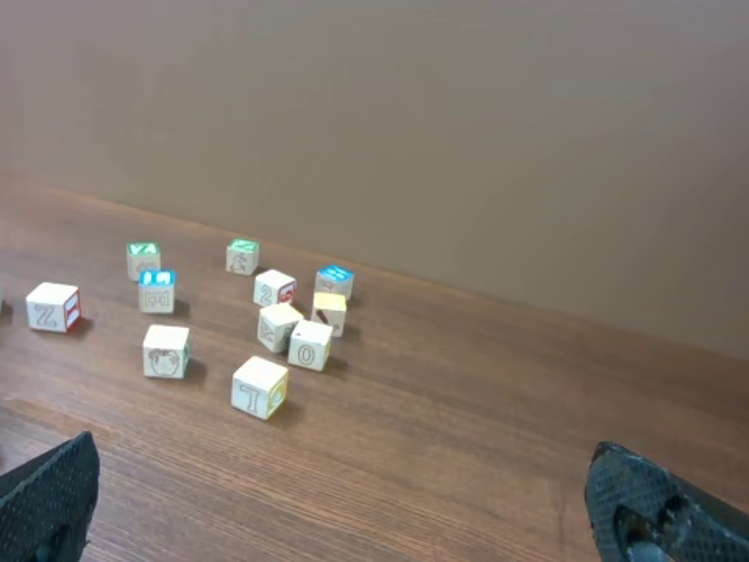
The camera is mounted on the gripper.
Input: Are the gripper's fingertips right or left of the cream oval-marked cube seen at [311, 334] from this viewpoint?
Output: right
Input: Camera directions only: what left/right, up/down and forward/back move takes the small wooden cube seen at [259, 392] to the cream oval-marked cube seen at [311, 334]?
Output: right by 32 mm, up by 34 mm and forward by 66 mm
